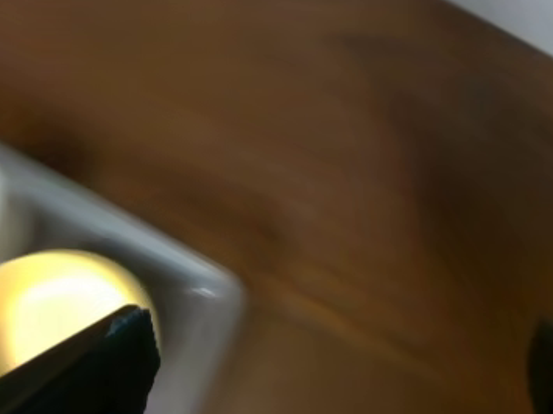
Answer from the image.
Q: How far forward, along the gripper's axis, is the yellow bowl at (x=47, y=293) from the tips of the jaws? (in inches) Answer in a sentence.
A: The fingertips would draw level with the yellow bowl at (x=47, y=293) after a forward move of 7.1 inches.
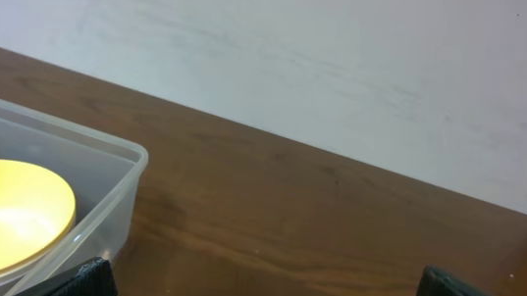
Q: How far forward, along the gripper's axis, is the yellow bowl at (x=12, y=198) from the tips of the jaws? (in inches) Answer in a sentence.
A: The fingertips would draw level with the yellow bowl at (x=12, y=198) after a forward move of 5.4 inches.
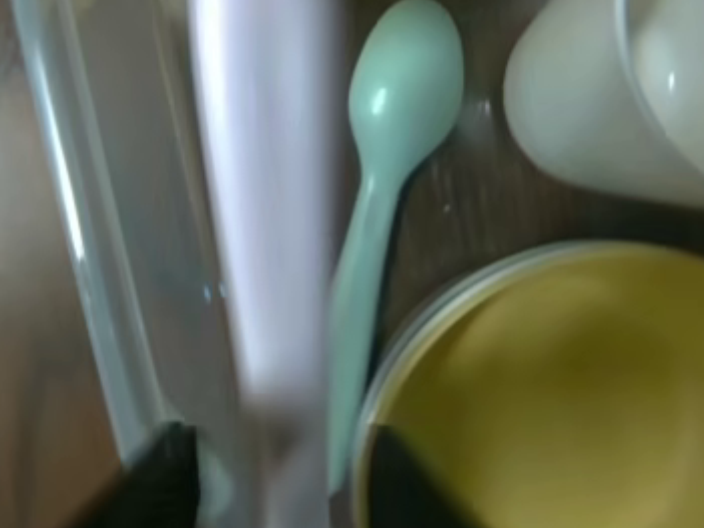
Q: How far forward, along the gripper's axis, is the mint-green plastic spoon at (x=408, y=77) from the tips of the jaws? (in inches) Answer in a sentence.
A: The fingertips would draw level with the mint-green plastic spoon at (x=408, y=77) after a forward move of 4.9 inches.
